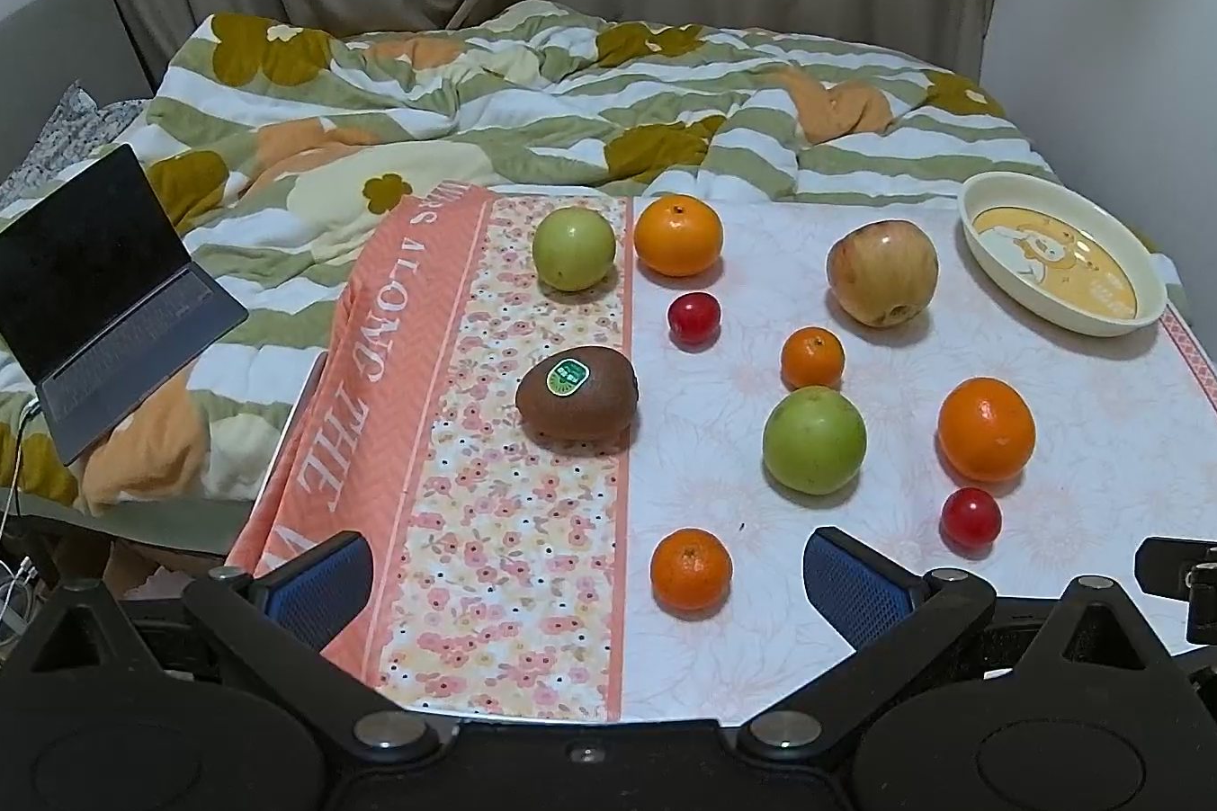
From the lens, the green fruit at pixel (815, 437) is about 31 centimetres away.
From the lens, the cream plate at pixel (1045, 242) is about 47 centimetres away.
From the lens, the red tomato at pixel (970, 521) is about 29 centimetres away.
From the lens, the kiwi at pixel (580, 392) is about 34 centimetres away.
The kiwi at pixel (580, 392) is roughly 6 centimetres across.
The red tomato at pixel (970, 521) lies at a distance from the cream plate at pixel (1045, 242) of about 34 centimetres.
